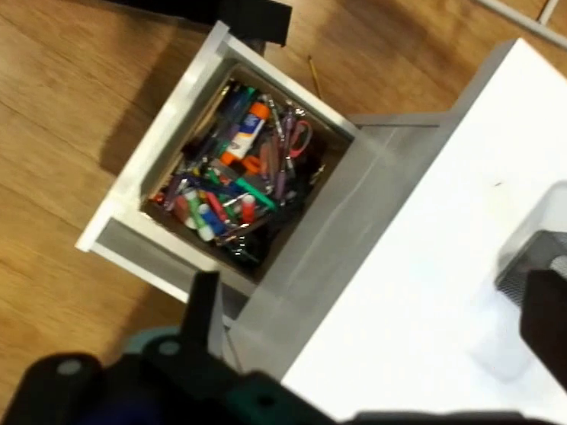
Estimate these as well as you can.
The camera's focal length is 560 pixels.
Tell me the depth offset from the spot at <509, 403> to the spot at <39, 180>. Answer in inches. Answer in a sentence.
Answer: It's 22.2 inches farther away.
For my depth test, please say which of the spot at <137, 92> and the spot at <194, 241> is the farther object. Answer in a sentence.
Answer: It would be the spot at <137, 92>.
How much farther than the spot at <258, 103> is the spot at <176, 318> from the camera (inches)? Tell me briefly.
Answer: About 17.8 inches.
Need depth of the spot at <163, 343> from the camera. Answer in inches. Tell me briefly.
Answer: Roughly 4.5 inches.
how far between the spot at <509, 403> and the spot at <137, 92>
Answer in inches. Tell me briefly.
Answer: Roughly 35.0 inches in a straight line.
